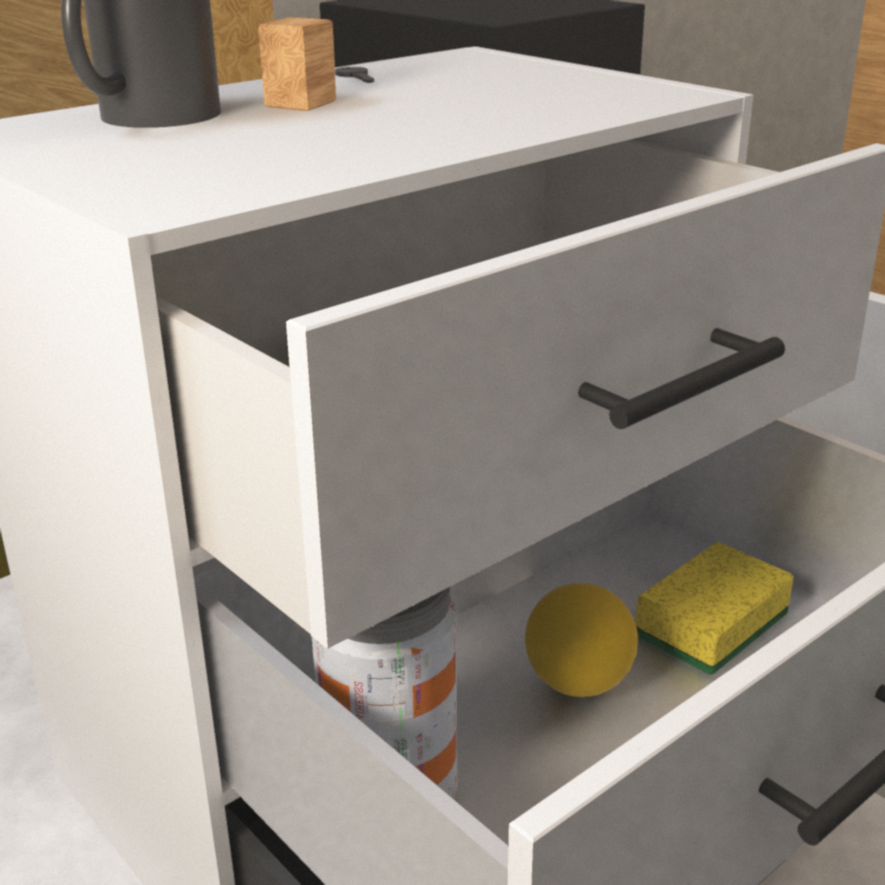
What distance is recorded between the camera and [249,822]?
80.4 cm

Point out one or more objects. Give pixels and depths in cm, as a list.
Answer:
- key (355, 73): 78.0 cm
- sponge (713, 606): 71.2 cm

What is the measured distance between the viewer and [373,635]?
0.526 meters

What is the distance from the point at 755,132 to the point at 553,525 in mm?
4713

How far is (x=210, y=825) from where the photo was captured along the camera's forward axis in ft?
2.056

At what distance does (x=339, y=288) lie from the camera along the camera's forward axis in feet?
2.469

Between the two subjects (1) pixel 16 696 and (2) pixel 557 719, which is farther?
(1) pixel 16 696

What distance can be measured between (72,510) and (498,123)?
0.325 m

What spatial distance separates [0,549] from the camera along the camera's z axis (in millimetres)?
2723

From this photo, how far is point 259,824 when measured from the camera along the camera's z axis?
805 mm

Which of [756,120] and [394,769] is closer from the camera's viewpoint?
[394,769]

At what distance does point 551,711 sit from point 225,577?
0.687ft

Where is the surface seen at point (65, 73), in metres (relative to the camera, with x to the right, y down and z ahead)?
(-0.673, -0.660, 2.043)

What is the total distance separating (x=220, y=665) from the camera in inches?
22.95

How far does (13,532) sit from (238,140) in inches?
11.99

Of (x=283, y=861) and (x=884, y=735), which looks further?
(x=283, y=861)

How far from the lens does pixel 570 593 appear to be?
0.666 m

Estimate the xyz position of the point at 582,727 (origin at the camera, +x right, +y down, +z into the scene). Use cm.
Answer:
(8.1, 16.5, 66.2)
